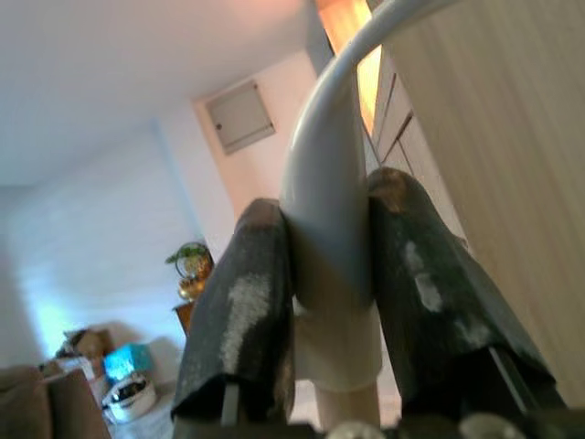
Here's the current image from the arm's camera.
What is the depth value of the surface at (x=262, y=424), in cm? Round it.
10
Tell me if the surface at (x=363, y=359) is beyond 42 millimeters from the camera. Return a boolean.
True
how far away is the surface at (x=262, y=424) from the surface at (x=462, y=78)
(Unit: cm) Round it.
85
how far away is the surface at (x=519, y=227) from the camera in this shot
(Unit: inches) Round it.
30
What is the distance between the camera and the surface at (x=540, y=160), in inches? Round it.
29
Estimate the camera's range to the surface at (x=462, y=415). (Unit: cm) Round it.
8
